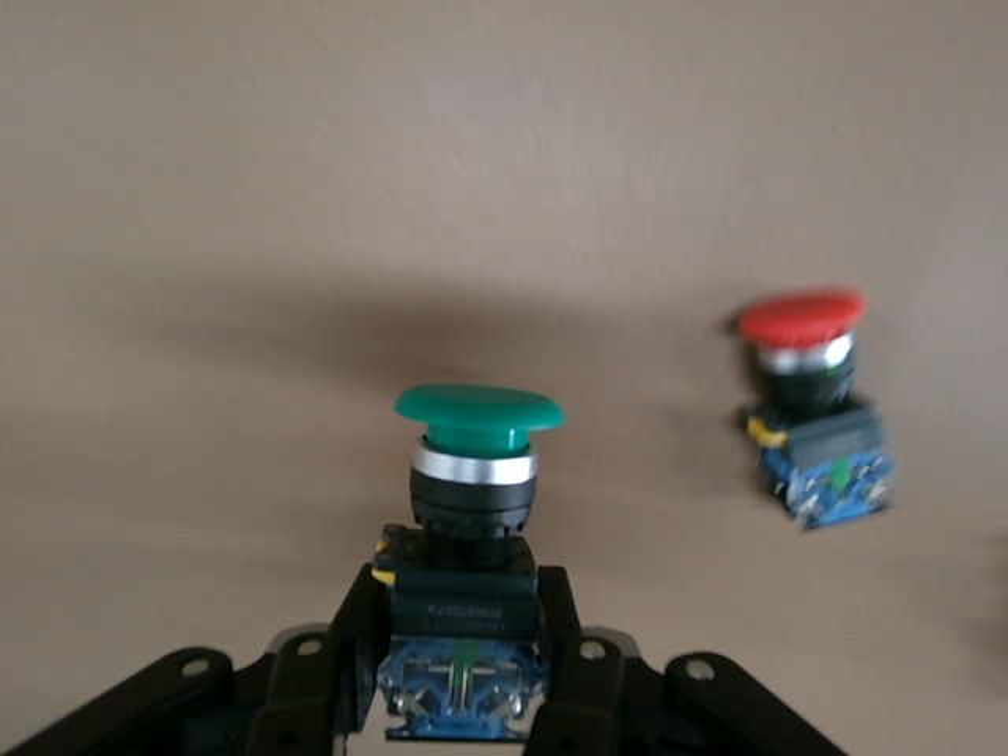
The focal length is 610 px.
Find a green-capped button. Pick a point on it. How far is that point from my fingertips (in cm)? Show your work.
Where the fingertips would meet: pixel (467, 602), depth ≈ 16.4 cm
Green-capped button: pixel (474, 421), depth ≈ 13.4 cm
Ahead = object depth − fingertip depth = 13.4 − 16.4 = -3.0 cm
Right of the fingertips ≈ 0.4 cm
Down from the fingertips ≈ -5.1 cm
Total distance = √(ahead² + right² + down²) = √((-3.0)² + 0.4² + (-5.1)²) = 5.9 cm
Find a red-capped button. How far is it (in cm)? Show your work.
Position in the image: (804, 318)
Opposite edges: (739, 324), (861, 314)
Size in the image = √((861 − 739)² + (324 − 314)²) = 122 px
Physical size ≈ 3.8 cm
Depth = focal length × physical size ÷ size in the image = 610 × 3.8 ÷ 122 = 19.0 cm
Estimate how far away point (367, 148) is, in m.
0.20
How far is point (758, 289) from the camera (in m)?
0.22
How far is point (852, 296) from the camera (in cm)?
21.8
